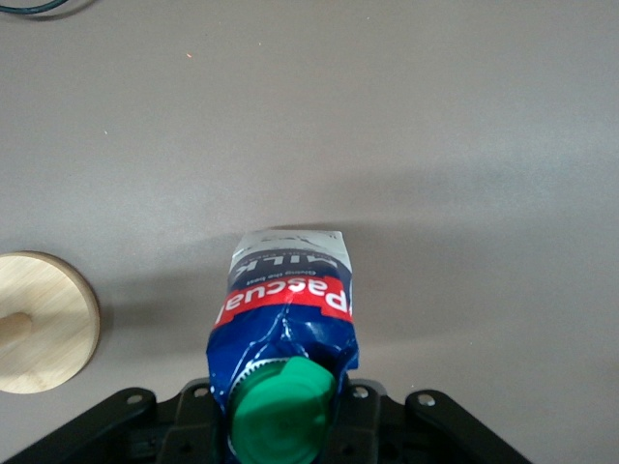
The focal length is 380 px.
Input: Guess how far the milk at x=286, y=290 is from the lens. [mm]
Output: 133mm
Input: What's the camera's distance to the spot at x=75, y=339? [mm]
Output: 325mm
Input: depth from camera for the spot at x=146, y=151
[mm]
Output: 322mm
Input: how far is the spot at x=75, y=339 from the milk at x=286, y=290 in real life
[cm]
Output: 28.5cm
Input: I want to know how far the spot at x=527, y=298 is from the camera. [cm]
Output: 34.1cm
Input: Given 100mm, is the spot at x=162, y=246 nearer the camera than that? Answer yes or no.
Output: no
